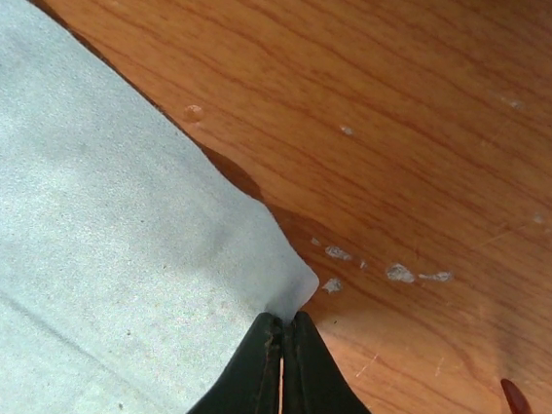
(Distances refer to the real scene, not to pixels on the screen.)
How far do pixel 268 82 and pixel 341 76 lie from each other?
0.01m

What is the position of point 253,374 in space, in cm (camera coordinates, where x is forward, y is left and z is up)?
(6.5, 0.4, -2.8)

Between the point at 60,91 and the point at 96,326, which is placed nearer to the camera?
the point at 60,91

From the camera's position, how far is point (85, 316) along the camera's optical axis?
10.7 cm

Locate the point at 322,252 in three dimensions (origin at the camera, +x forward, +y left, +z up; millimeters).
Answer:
(93, -11, -11)

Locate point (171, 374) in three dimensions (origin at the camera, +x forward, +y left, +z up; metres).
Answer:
(0.111, 0.030, -0.048)

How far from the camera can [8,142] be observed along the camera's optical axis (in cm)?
9.1

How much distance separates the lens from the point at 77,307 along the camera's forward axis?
10.6 cm

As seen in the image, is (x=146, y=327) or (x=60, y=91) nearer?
(x=60, y=91)

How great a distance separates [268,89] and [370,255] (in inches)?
1.79

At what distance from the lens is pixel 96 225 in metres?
0.10

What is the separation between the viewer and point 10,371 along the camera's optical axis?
0.388 ft

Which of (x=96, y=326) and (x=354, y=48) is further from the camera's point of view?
(x=96, y=326)

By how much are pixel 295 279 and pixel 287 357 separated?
21mm

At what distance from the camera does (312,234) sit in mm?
92

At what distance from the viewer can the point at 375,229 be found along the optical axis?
89 mm

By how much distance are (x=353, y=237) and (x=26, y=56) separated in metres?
0.09

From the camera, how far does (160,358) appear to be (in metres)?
0.11

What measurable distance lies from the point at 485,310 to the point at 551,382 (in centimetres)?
2.8

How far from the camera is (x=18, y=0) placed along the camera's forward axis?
0.264 ft

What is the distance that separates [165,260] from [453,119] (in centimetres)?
7.5
